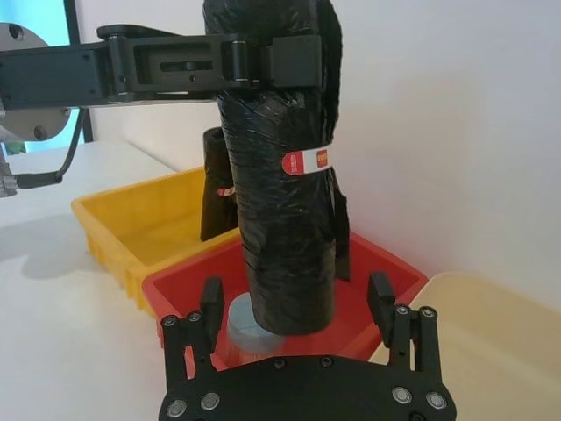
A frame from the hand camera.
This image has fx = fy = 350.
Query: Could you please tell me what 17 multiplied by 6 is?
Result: It is 102.
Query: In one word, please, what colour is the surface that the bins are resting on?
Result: White
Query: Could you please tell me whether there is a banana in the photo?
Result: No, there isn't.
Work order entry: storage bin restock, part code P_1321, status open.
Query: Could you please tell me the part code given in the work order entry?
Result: The part code in the work order entry is P_1321.
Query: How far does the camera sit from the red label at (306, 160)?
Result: About 5.8 inches.
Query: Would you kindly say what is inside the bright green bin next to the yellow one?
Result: The bin next to the yellow one is actually red, and it holds a round container with a bluish-grey top.
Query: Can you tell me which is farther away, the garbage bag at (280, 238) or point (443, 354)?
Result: Point (443, 354).
